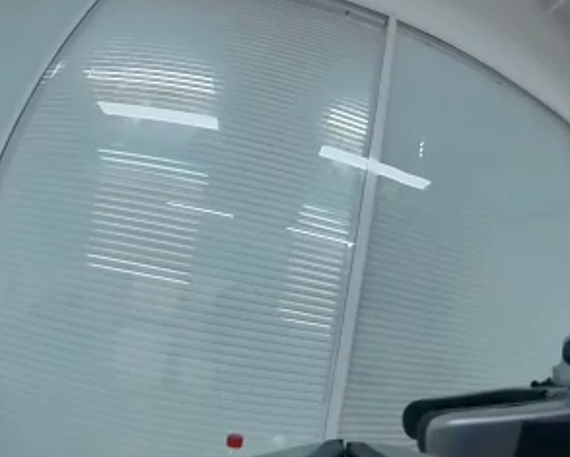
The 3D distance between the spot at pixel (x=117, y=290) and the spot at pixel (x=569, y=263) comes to 1.602 m.
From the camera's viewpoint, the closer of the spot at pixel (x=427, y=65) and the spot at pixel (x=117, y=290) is the spot at pixel (x=117, y=290).
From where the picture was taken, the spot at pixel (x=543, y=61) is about 1.212 m away.
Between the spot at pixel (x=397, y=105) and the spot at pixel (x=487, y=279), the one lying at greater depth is the spot at pixel (x=397, y=105).
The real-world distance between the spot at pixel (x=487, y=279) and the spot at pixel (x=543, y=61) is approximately 1.423 m.
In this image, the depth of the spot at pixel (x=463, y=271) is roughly 0.808 m.
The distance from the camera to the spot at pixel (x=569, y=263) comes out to 0.875 m.
